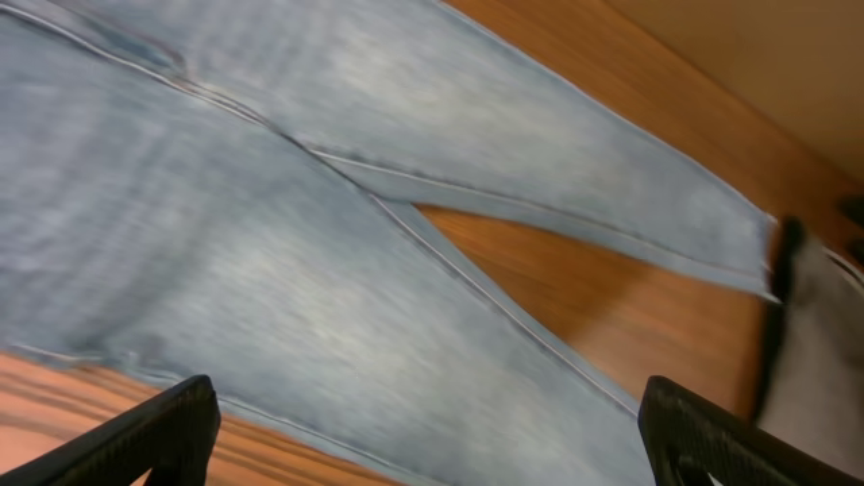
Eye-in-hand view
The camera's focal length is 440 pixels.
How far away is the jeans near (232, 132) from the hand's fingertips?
0.332 metres
